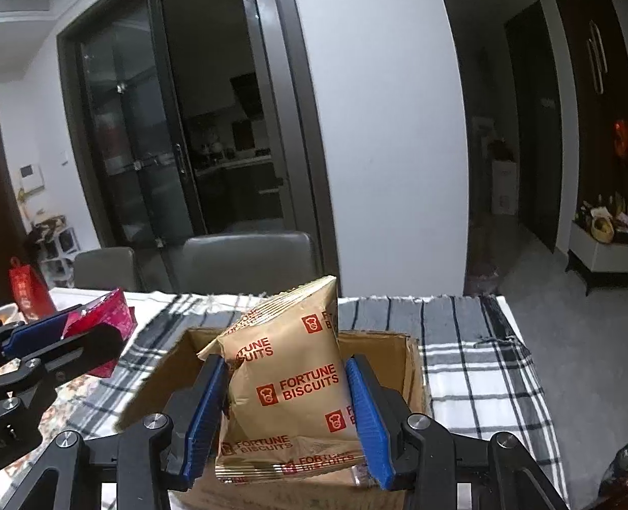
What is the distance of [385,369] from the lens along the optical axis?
0.914 feet

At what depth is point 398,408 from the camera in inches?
3.25

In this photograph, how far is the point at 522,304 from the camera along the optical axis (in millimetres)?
1591

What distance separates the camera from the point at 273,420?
0.307ft

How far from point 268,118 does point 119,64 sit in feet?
3.267

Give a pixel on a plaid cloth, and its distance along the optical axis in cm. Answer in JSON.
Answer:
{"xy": [475, 359], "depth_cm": 40.2}

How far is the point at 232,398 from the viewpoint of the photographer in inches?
3.88

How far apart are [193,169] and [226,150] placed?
2.361 metres

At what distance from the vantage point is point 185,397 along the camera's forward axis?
0.272 feet

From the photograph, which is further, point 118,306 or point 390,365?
point 390,365

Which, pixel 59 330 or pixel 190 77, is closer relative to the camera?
pixel 59 330

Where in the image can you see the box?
[409, 375]

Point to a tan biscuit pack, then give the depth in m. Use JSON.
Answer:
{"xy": [287, 380], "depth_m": 0.097}

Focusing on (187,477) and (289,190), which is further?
(289,190)

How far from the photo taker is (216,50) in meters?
2.953

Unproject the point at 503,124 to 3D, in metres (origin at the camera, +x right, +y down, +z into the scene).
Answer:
(2.039, -1.414, 2.687)

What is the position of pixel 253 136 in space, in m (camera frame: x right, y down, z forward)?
(-0.714, -1.464, 3.622)

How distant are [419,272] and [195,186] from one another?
121.3 centimetres

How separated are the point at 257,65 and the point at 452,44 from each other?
94.1 cm

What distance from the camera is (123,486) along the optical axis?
0.044 m
